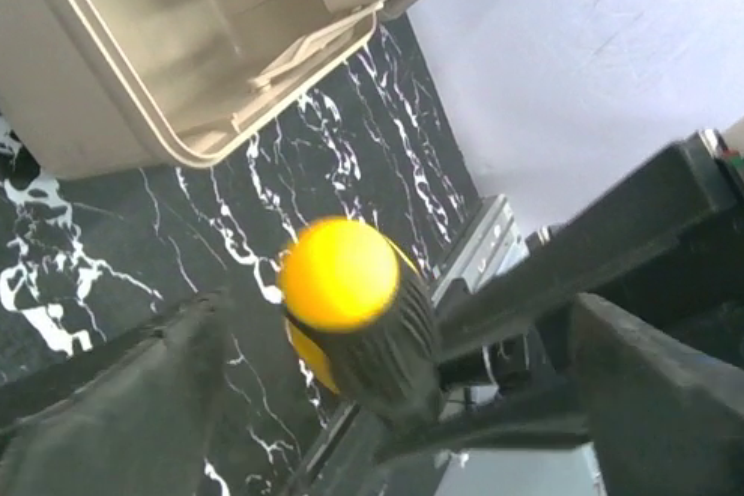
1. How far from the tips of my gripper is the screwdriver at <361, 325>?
Straight-line range from the fingertips to the screwdriver at <361, 325>: 39 millimetres.
